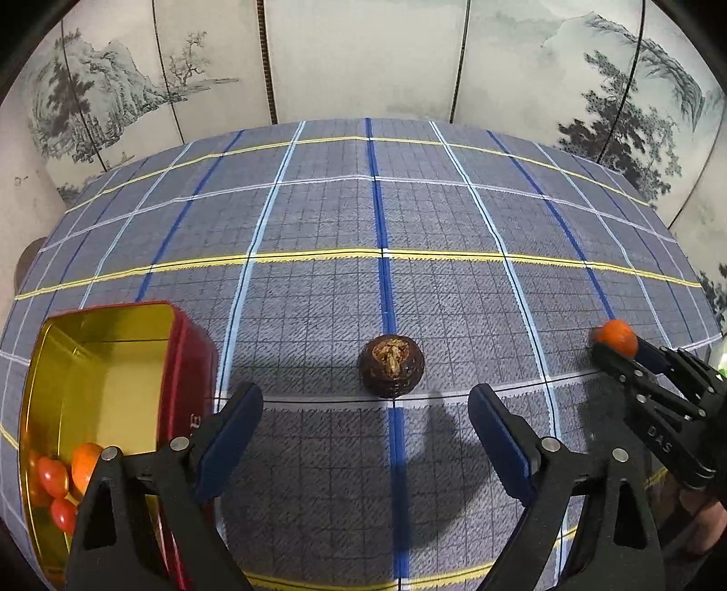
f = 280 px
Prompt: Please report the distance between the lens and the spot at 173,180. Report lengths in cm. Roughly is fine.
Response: The depth is 29 centimeters.

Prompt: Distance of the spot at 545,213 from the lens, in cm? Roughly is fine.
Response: 25 centimeters.

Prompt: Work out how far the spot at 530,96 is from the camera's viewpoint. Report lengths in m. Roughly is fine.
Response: It's roughly 0.49 meters from the lens.

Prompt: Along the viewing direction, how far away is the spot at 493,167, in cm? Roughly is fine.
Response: Roughly 30 centimeters from the viewpoint.

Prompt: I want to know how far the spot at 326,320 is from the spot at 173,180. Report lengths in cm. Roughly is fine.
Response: They're about 32 centimeters apart.

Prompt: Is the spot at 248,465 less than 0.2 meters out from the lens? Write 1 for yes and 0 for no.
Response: 1

